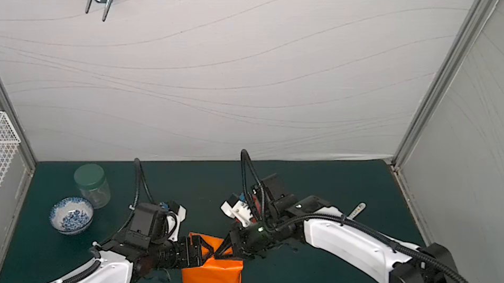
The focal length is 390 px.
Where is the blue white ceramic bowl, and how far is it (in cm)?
(71, 215), 109.4 cm
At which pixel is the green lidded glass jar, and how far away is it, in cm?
(91, 179), 105.6 cm
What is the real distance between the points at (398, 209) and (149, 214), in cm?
79.8
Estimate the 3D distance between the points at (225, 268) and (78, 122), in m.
0.65
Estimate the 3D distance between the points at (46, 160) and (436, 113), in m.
1.18
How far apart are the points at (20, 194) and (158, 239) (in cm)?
67.9
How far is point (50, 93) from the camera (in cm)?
107.2
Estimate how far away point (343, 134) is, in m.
1.22
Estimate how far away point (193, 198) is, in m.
0.85
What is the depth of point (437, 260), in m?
0.51
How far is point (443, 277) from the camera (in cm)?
51.1
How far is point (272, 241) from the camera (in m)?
0.77
